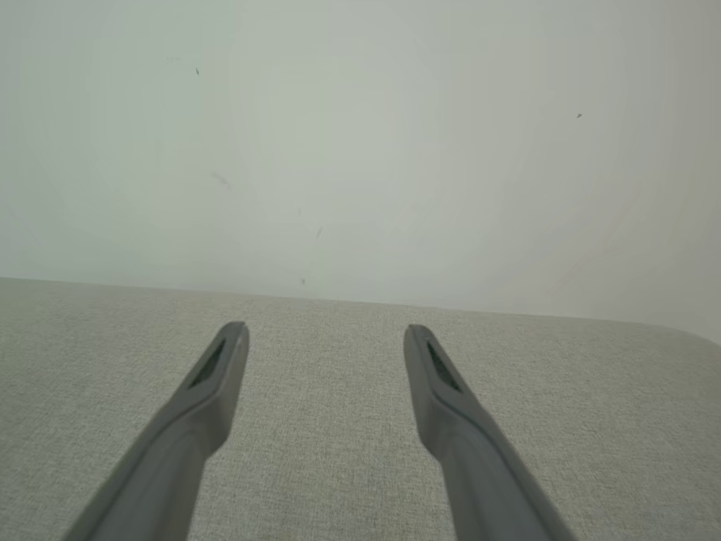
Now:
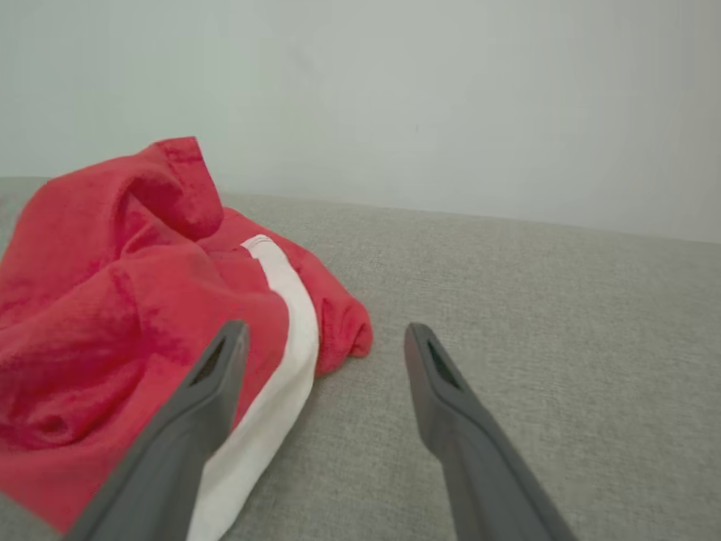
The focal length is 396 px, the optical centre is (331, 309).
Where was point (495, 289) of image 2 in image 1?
[359, 355]
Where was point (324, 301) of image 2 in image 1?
hidden
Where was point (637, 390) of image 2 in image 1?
hidden
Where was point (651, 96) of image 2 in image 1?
[482, 211]
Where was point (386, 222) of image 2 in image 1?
[286, 310]
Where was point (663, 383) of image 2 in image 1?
hidden
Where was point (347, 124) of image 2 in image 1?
[260, 230]
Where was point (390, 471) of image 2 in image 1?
[274, 478]
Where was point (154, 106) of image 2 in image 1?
[87, 213]
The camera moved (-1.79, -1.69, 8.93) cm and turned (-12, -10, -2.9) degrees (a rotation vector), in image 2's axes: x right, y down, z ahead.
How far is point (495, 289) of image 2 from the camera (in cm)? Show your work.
Match in image 1: (359, 355)
Lens distortion: small
Without the rotation = (359, 355) rotated by (12, 10, 2.9) degrees = (430, 275)
Shift in x = 430 - 495 = -65 px
Pixels from centre = 430 - 331 = 99 px
Depth = (focal length * move right - pixels from centre * move ahead) / shift = (396 * (-1.79) - 99 * 8.93) / (-65) = (-708.84 - 884.07) / (-65) = -1592.91 / (-65) = 24.5 cm
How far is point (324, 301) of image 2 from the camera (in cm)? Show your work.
Match in image 1: hidden, so can't triangulate
Depth by eye: about 19.1 cm
